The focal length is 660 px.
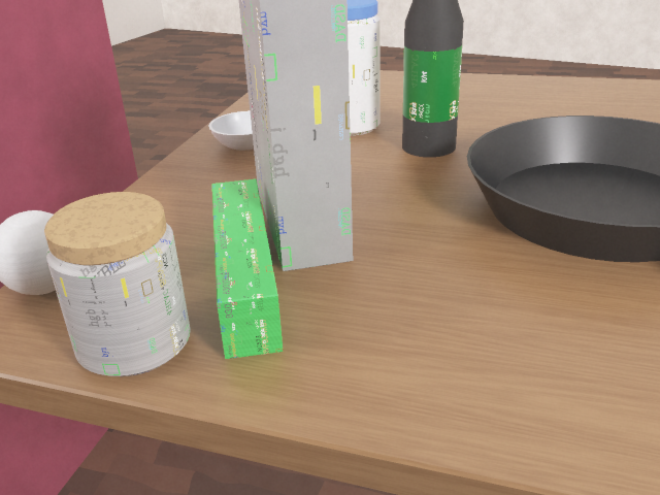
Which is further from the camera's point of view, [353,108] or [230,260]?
[353,108]

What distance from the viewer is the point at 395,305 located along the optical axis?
49.5cm

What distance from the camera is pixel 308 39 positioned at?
45.3 cm

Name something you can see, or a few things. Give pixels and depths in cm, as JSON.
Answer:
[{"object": "jar", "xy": [118, 283], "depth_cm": 39.4}, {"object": "box", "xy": [244, 272], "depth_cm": 45.3}, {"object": "ball", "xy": [22, 253], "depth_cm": 48.3}, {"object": "pan", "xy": [611, 187], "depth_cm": 64.3}]

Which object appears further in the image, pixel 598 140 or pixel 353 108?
pixel 353 108

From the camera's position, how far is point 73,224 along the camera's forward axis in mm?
405

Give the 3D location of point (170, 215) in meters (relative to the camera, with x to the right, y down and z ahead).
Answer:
(-0.155, -0.032, 0.637)

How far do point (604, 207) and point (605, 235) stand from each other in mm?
108

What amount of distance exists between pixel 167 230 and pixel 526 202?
34.8 centimetres

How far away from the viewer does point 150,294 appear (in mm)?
410

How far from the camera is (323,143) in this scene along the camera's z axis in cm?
49.4

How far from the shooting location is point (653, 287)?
0.505 metres

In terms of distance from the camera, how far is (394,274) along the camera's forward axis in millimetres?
532

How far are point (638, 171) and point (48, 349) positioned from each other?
56.6 cm

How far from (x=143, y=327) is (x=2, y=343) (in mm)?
133

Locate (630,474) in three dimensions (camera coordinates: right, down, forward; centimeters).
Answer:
(15.9, 12.0, 35.7)

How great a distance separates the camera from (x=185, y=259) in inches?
22.21
